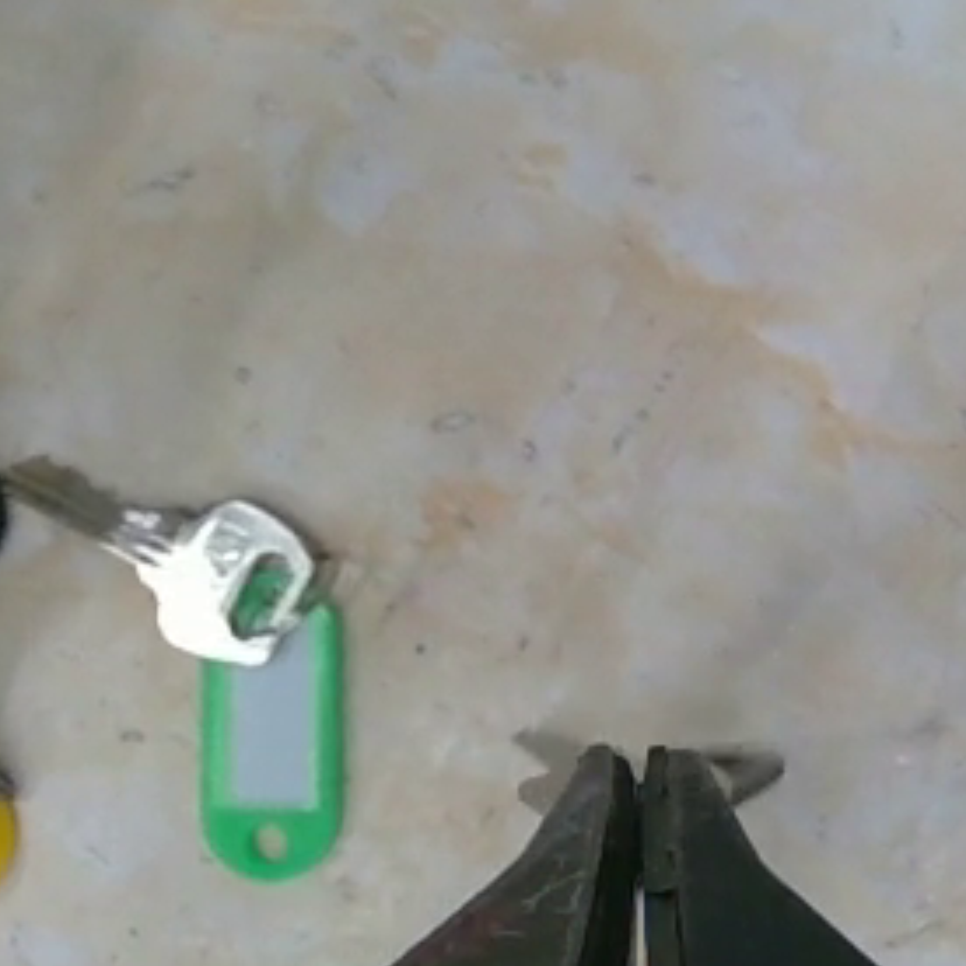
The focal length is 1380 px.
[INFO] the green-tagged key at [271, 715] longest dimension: 3.6 centimetres
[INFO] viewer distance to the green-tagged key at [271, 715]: 21.7 centimetres
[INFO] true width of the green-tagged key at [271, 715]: 2.2 centimetres
